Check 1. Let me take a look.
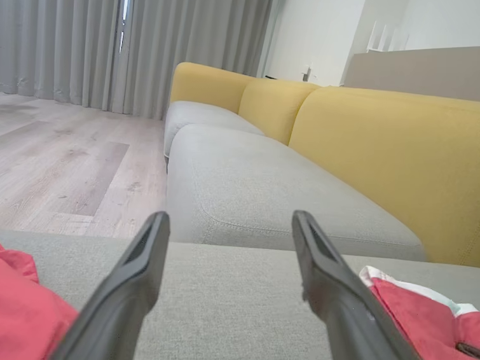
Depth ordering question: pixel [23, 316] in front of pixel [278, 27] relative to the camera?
yes
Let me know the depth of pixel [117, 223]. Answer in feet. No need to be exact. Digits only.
4
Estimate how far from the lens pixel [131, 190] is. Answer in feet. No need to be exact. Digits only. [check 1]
5
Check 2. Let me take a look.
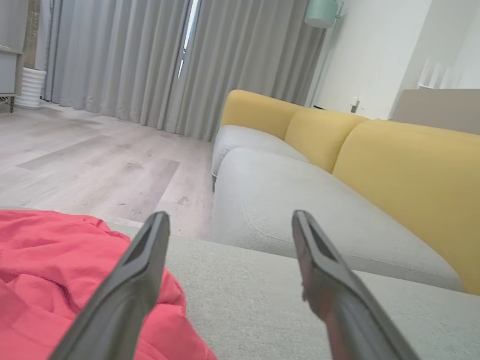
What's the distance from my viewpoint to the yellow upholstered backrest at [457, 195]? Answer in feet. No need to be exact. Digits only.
3
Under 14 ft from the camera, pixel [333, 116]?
yes
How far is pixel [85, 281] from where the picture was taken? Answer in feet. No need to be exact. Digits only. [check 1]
1
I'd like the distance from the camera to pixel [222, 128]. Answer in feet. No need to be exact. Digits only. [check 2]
9
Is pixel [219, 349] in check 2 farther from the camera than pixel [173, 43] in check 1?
no
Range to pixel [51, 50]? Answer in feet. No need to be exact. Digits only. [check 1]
10
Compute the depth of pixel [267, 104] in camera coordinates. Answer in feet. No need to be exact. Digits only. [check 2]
9
